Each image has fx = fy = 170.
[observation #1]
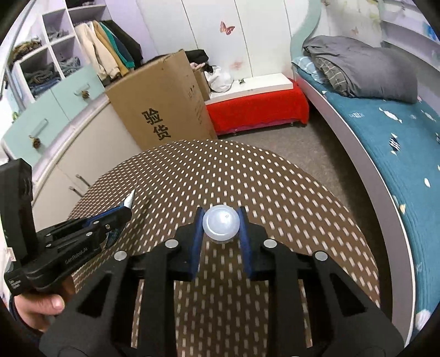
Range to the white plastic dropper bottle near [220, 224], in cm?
11.3 centimetres.

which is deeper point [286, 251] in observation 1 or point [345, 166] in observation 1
Point [345, 166] in observation 1.

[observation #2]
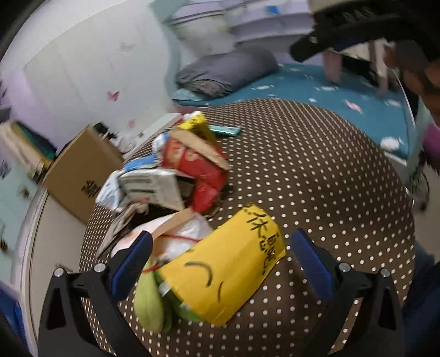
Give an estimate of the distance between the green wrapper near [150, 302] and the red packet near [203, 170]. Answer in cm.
16.3 centimetres.

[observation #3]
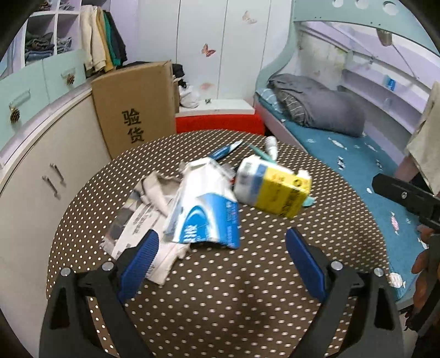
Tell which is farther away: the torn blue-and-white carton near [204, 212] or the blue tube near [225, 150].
The blue tube.

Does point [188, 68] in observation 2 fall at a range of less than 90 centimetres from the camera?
No.

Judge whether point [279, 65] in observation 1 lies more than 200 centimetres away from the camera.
No.

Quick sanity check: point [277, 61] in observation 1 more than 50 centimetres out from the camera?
Yes.

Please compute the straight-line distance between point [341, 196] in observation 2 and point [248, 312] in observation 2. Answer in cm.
15.8 centimetres.

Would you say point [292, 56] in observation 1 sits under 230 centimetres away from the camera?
Yes.

